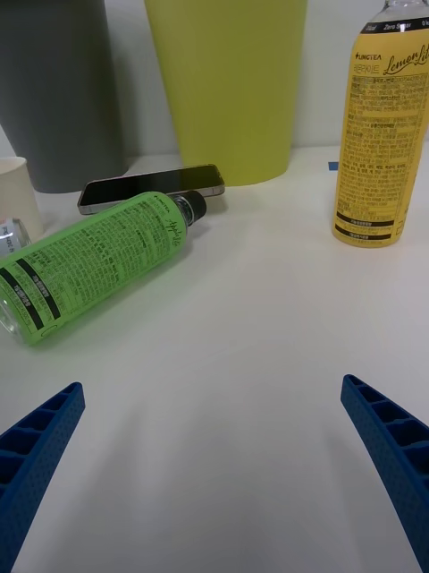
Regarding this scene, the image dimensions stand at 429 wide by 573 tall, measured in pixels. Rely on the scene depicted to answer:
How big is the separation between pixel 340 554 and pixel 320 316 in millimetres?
145

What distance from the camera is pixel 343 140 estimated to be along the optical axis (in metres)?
0.293

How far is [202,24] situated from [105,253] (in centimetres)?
27.6

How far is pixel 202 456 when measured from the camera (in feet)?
0.588

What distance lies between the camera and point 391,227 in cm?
30.7

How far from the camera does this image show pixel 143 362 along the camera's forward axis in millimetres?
235

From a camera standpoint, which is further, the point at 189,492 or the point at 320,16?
the point at 320,16

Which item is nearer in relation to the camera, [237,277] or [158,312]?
[158,312]

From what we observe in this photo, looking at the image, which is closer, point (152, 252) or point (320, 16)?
point (152, 252)

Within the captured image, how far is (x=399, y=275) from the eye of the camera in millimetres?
284

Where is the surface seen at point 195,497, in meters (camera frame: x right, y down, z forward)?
(-0.008, 0.099, 0.163)

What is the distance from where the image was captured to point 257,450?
0.586 ft

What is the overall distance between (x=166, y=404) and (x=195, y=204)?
0.662 ft

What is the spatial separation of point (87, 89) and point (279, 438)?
1.605 feet

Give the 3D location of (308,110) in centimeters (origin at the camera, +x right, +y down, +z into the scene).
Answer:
(15.4, -28.6, 56.3)

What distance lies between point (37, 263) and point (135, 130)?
0.470 m

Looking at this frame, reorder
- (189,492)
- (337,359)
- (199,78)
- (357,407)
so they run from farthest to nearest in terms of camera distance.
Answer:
(199,78) > (337,359) > (189,492) > (357,407)

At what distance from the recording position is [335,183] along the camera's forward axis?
45.5 centimetres

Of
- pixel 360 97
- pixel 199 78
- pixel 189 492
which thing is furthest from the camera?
pixel 199 78

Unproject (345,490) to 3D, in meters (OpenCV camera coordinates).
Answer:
(0.061, 0.093, 0.160)

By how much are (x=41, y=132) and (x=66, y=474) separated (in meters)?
0.451

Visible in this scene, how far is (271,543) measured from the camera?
0.146 m

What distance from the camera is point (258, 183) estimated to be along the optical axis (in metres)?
0.480
